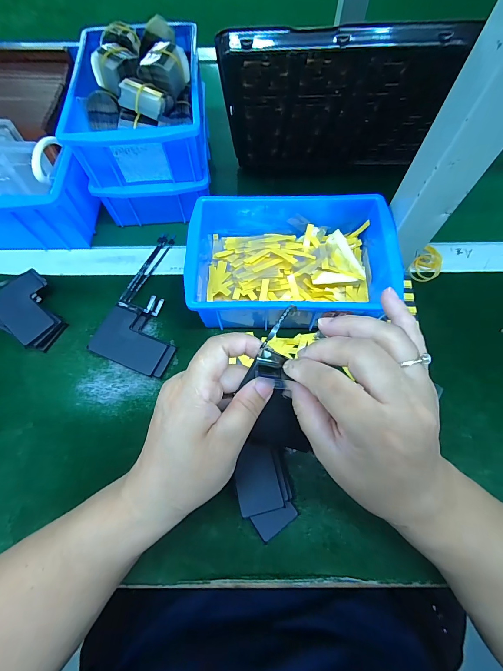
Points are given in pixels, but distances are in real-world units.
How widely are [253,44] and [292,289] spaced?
0.193 m

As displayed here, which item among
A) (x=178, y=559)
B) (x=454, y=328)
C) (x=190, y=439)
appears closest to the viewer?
(x=190, y=439)

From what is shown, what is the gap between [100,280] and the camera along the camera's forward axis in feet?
1.162

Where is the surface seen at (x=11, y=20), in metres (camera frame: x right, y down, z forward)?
(-0.451, -0.593, 0.572)

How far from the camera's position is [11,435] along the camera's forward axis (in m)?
0.287

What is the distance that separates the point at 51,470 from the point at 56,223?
259 mm

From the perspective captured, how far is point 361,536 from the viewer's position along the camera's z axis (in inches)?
10.08

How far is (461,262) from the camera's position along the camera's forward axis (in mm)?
364

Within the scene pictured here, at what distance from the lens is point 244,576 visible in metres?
0.245

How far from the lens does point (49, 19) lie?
614 mm

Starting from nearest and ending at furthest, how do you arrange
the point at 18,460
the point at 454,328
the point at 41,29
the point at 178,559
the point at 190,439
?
1. the point at 190,439
2. the point at 178,559
3. the point at 18,460
4. the point at 454,328
5. the point at 41,29

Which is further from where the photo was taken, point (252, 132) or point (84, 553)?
point (252, 132)

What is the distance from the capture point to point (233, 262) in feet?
1.103

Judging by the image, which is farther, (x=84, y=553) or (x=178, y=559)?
(x=178, y=559)

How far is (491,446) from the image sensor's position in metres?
0.282

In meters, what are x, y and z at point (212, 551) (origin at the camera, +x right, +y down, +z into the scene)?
(-0.032, 0.179, 0.251)

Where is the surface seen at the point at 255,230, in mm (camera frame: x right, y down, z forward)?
(5, -128, 370)

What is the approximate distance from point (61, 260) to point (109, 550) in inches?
12.80

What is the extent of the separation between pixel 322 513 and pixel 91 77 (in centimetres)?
50.1

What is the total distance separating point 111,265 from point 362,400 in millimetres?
330

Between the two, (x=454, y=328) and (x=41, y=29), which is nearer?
(x=454, y=328)

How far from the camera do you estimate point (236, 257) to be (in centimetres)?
33.8

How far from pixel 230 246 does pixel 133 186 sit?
12.5 centimetres
